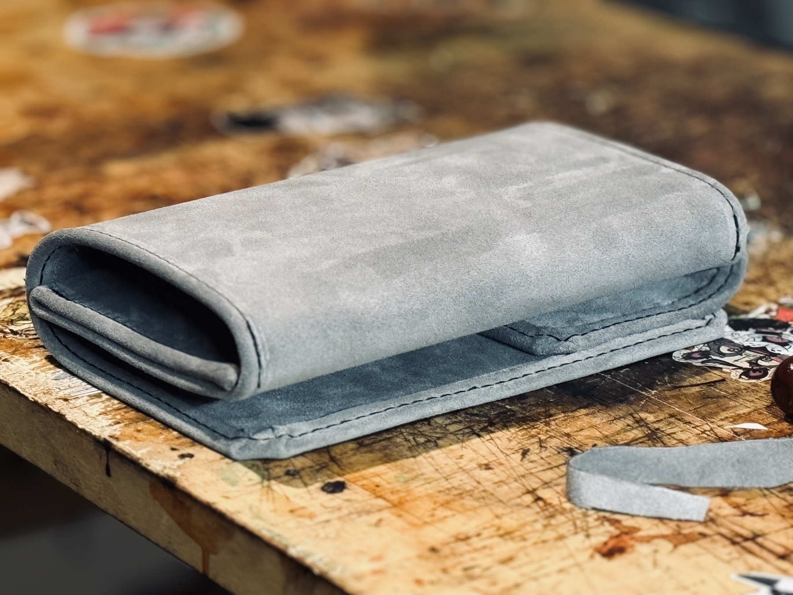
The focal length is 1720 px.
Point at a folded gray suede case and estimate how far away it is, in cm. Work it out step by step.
Position in the image: (393, 289)
Endpoints: (43, 340), (743, 234)
Apparent size = √((743 − 43)² + (340 − 234)²) = 708 px
Actual size ≈ 20.0 cm
Distance from the camera = focal length × actual size / apparent size = 1720 × 20.0 / 708 = 48.6 cm
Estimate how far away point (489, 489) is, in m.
0.460
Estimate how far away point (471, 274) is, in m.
0.472
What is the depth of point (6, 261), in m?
0.601
